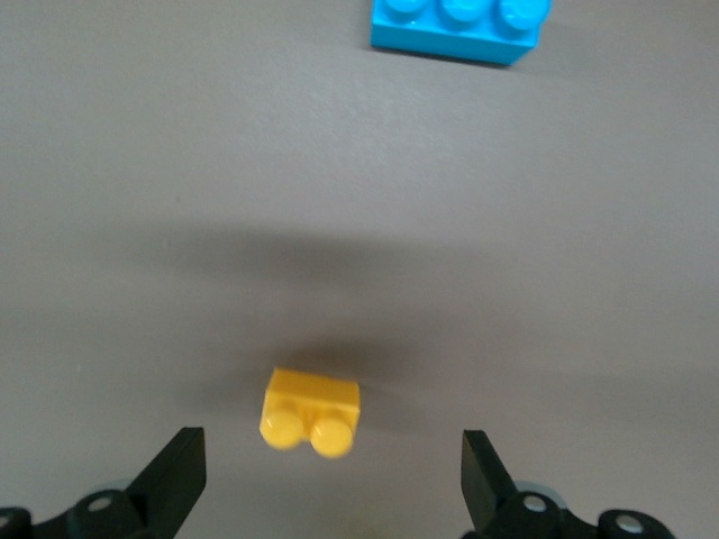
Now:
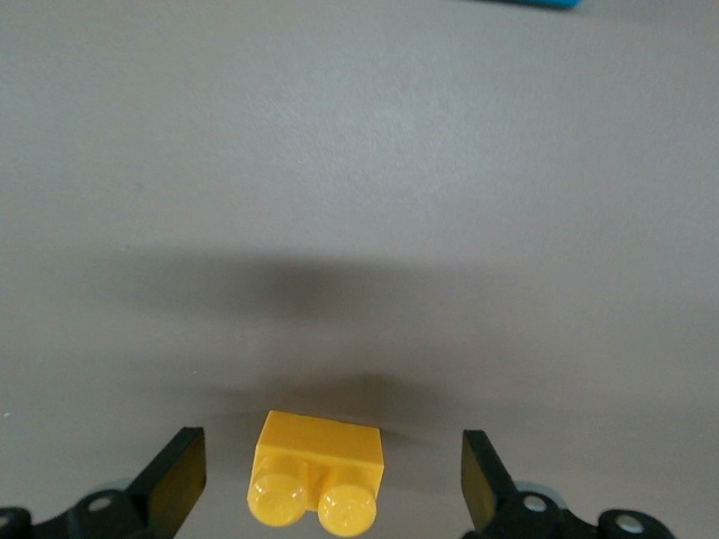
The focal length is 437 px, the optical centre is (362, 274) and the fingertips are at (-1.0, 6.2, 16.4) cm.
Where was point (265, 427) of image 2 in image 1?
[272, 378]
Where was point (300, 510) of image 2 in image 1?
[298, 438]
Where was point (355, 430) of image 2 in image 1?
[340, 383]
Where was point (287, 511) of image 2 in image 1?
[288, 439]
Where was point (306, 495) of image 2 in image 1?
[302, 428]
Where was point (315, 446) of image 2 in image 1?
[310, 394]
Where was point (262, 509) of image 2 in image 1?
[271, 436]
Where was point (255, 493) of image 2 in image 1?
[266, 425]
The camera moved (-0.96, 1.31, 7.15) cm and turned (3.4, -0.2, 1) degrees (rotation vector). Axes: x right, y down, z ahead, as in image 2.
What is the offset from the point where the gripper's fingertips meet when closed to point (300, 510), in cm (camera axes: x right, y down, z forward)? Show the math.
Match in image 1: (298, 438)
Lens distortion: small
Without the rotation = (298, 438) rotated by (-3.4, 0.2, -1) degrees = (301, 469)
Parallax in y = 469 − 510 = -41 px
Pixels from centre = 469 − 274 = 195 px
Depth = (focal length × move down − pixels from centre × move ahead) / parallax = (437 × 1.31 − 195 × 7.15) / (-41) = (572.47 − 1394.25) / (-41) = -821.78 / (-41) = 20.0 cm
Right of the camera = (x − centre x) × depth / focal length = (300 − 362) × 20.0 / 437 = -2.8 cm
Down from the camera = (y − centre y) × depth / focal length = (510 − 274) × 20.0 / 437 = 10.8 cm
From the fingertips = (right, down, depth) − fingertips = (-2.8, 10.8, 20.0) − (-1.0, 6.2, 16.4) = (-1.8, 4.6, 3.6) cm
If I closed now, would that point be between the fingertips? no
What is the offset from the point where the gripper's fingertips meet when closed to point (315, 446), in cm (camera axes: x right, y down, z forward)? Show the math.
Match in image 1: (310, 394)
Lens distortion: small
Without the rotation = (310, 394) rotated by (-3.4, 0.2, -1) degrees = (313, 423)
Parallax in y = 423 − 446 = -23 px
Pixels from centre = 423 − 274 = 149 px
Depth = (focal length × move down − pixels from centre × move ahead) / parallax = (437 × 1.31 − 149 × 7.15) / (-23) = (572.47 − 1065.35) / (-23) = -492.88 / (-23) = 21.4 cm
Right of the camera = (x − centre x) × depth / focal length = (315 − 362) × 21.4 / 437 = -2.3 cm
Down from the camera = (y − centre y) × depth / focal length = (446 − 274) × 21.4 / 437 = 8.4 cm
From the fingertips = (right, down, depth) − fingertips = (-2.3, 8.4, 21.4) − (-1.0, 6.2, 16.4) = (-1.3, 2.2, 5.0) cm
If I closed now, would that point be between the fingertips? no
